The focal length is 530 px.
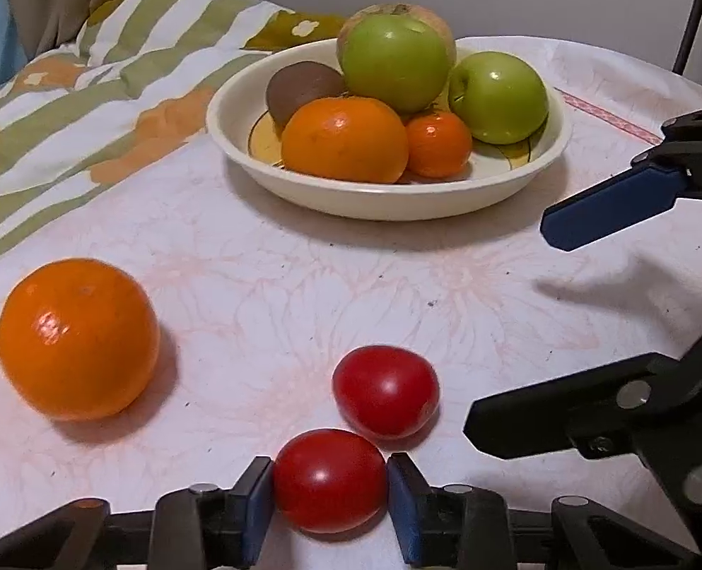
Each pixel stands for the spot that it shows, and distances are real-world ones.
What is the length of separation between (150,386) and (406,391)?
0.328 ft

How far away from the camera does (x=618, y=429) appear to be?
0.090 meters

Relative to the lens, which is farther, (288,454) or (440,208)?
(440,208)

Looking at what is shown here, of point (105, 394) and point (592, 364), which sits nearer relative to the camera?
point (105, 394)

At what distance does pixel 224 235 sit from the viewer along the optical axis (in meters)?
0.251

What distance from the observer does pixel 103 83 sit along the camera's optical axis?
2.450 ft

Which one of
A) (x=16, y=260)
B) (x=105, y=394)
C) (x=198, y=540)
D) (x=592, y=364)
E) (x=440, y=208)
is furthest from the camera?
(x=16, y=260)

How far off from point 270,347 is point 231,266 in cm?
5.2

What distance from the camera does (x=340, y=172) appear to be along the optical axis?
0.734ft

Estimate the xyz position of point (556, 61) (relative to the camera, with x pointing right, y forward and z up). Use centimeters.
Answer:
(17.0, 38.8, 19.0)

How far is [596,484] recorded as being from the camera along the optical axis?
0.157 meters

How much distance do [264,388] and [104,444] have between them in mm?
64

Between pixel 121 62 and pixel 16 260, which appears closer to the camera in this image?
pixel 16 260

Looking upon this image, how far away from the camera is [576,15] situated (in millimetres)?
823

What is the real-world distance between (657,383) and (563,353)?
0.376ft

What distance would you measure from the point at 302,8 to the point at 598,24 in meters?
0.781

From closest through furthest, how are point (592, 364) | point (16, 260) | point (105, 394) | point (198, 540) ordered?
point (198, 540), point (105, 394), point (592, 364), point (16, 260)

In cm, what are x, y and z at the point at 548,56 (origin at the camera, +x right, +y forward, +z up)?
(16.5, 39.4, 19.6)

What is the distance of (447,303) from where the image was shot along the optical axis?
216mm

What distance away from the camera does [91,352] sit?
158 millimetres

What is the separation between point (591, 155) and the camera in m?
0.302

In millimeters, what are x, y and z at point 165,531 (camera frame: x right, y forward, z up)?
(-33, 83, -44)

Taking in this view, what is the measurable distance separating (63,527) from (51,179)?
69.3 cm
